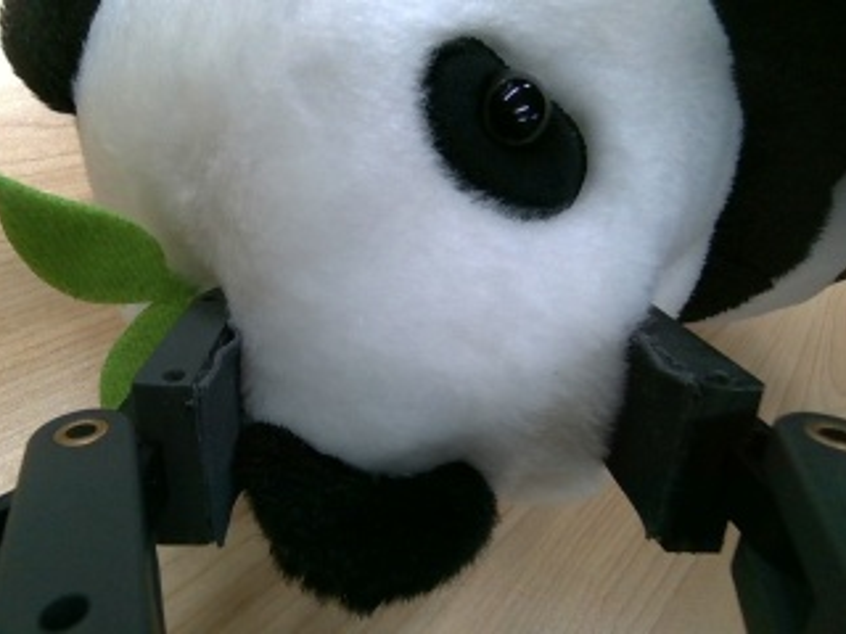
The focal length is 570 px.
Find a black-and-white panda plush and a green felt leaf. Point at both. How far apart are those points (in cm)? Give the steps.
Black-and-white panda plush: pixel (448, 178), depth ≈ 8.2 cm
Green felt leaf: pixel (91, 252), depth ≈ 9.7 cm
Offset in the image plane ≈ 5.9 cm
Depth offset = 9.7 - 8.2 = 1.5 cm
Total distance = √(offset in the image plane² + depth offset²) = √(5.9² + 1.5²) = 6.1 cm
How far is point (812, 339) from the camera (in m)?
0.233
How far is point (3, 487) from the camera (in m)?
0.116
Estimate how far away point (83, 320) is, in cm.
13.9
